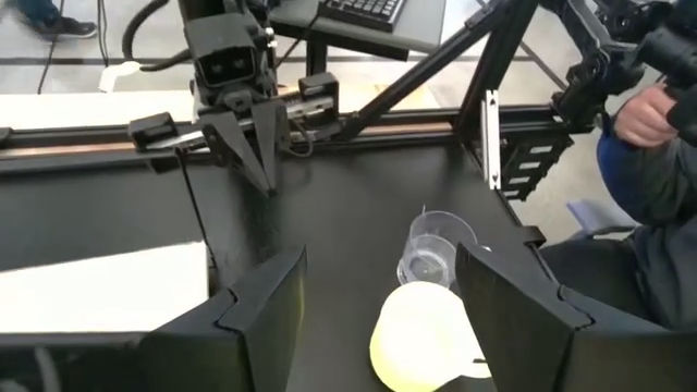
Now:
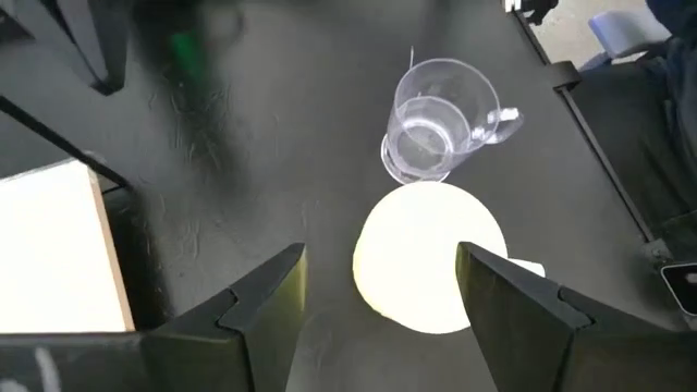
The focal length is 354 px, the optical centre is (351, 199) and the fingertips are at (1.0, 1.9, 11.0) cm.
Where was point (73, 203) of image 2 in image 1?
[193, 267]
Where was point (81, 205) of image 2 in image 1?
[196, 269]
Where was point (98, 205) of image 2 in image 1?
[207, 272]
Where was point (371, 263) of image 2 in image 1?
[389, 338]
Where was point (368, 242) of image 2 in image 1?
[385, 319]
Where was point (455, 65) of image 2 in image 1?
[450, 217]
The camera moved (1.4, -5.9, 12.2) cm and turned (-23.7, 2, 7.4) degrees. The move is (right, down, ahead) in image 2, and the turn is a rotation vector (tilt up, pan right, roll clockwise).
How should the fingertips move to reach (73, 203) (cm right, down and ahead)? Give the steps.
Same point in image 1: (193, 267)
Lens distortion: small
Without the rotation = (193, 267) rotated by (23.7, -2, -7.4) degrees = (179, 140)
Shift in x = 179 − 73 = 106 px
Pixels from centre = 179 − 351 = -172 px
Depth = (focal length × move right − pixels from centre × move ahead) / shift = (354 × 1.4 − (-172) × 12.2) / 106 = (495.6 − (-2098.4)) / 106 = 2594 / 106 = 24.5 cm
Right of the camera ≈ -19.5 cm
Down from the camera ≈ 0.3 cm
Offset = (right, down, depth) − fingertips = (-19.5, 0.3, 24.5) − (1.0, 1.9, 11.0) = (-20.5, -1.6, 13.5) cm
Would closing now pinch that exact spot? no
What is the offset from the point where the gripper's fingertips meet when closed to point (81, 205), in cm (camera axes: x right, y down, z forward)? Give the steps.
Same point in image 1: (196, 269)
Lens distortion: small
Without the rotation = (196, 269) rotated by (23.7, -2, -7.4) degrees = (183, 141)
Shift in x = 183 − 81 = 102 px
Pixels from centre = 183 − 351 = -168 px
Depth = (focal length × move right − pixels from centre × move ahead) / shift = (354 × 1.4 − (-168) × 12.2) / 102 = (495.6 − (-2049.6)) / 102 = 2545.2 / 102 = 25.0 cm
Right of the camera ≈ -19.4 cm
Down from the camera ≈ 0.4 cm
Offset = (right, down, depth) − fingertips = (-19.4, 0.4, 25.0) − (1.0, 1.9, 11.0) = (-20.4, -1.5, 14.0) cm
Would closing now pinch that exact spot? no
